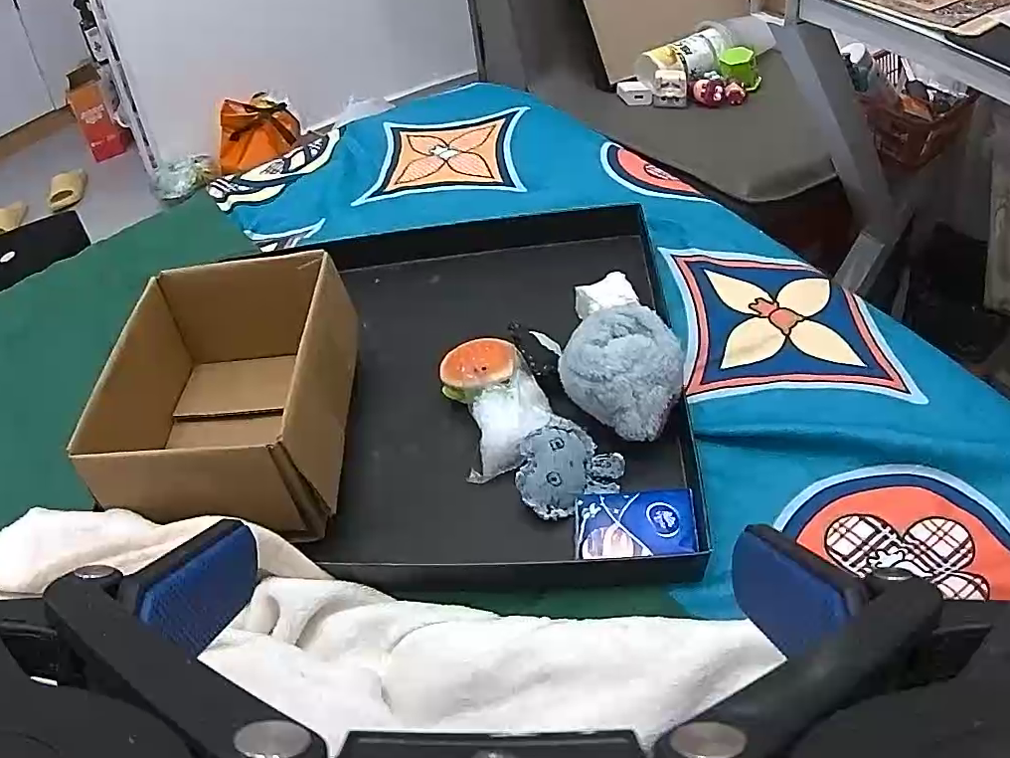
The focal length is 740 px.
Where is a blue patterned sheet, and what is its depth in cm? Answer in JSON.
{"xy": [820, 328], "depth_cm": 54.4}
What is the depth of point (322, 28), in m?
1.739
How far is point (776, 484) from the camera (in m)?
0.460
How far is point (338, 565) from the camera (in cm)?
41.6
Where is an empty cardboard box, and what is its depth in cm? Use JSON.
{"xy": [224, 388], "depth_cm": 57.5}
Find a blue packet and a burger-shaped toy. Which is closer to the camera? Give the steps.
Blue packet: at (636, 524), depth: about 42.5 cm
Burger-shaped toy: at (477, 368), depth: about 52.5 cm
Comparison: 42.5 < 52.5
Answer: blue packet
